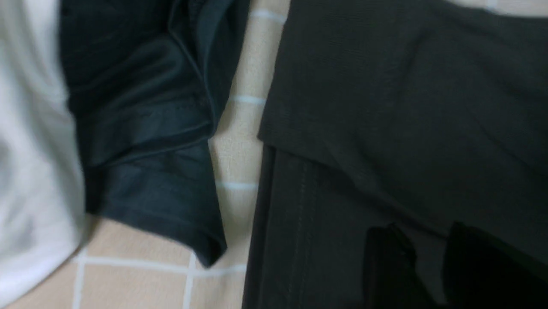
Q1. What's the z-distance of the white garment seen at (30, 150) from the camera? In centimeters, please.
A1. 12.4 cm

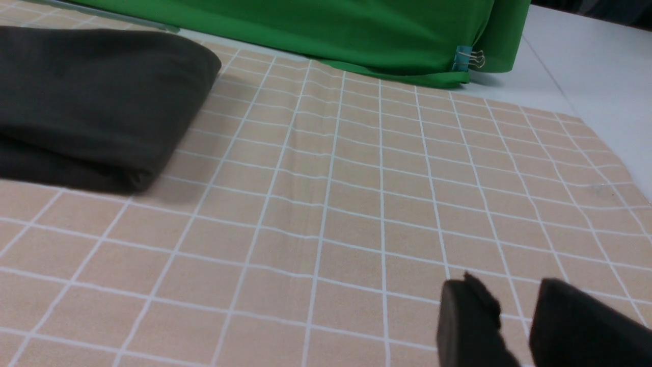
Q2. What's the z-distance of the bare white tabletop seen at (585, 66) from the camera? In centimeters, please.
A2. 91.2 cm

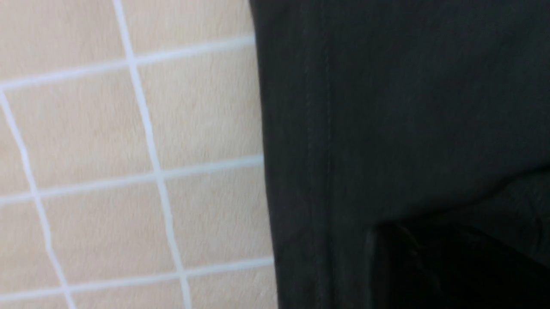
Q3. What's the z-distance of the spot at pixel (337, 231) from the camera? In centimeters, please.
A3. 13.7 cm

